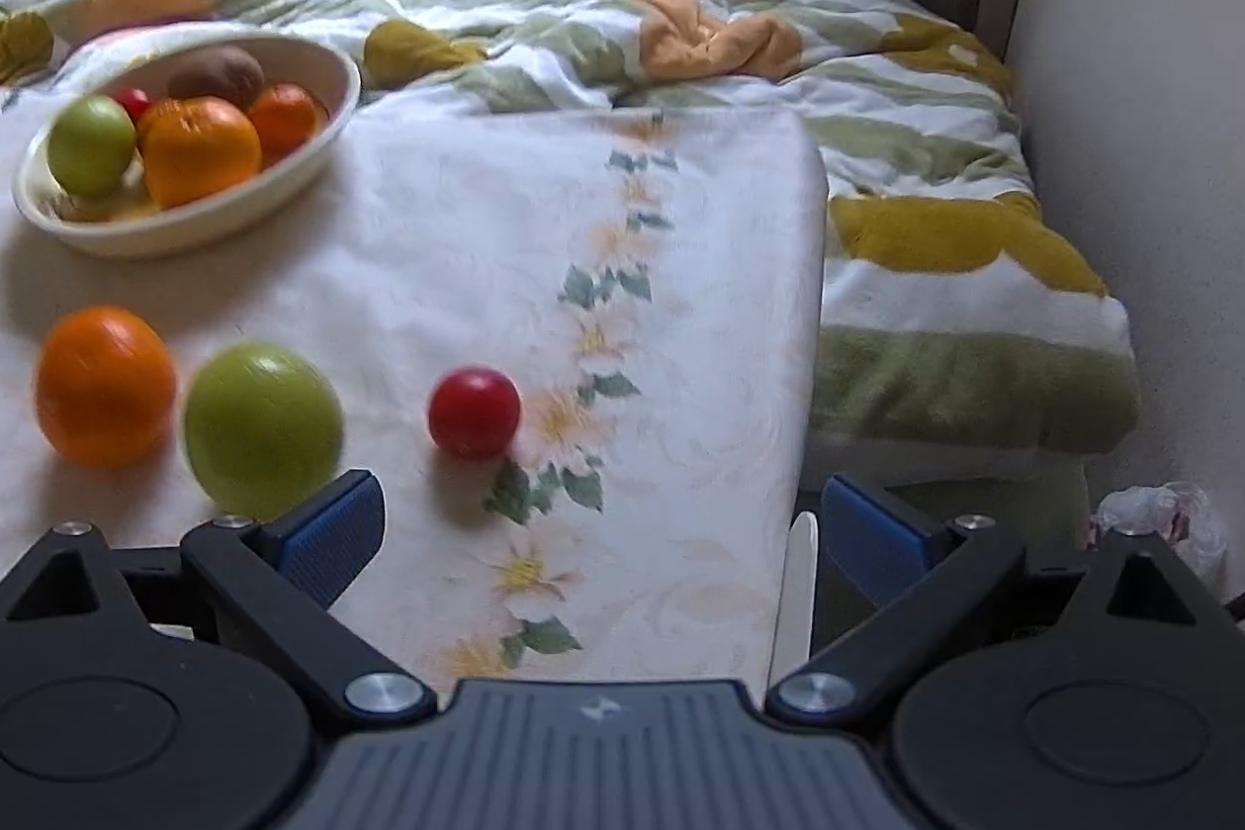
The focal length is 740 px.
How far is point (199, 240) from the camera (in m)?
0.29
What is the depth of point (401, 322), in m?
0.28
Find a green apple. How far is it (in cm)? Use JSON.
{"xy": [260, 421], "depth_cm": 18.7}
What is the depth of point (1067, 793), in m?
0.04
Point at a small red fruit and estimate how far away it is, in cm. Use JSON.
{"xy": [475, 408], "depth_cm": 22.3}
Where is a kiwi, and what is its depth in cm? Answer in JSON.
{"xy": [227, 73], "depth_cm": 33.8}
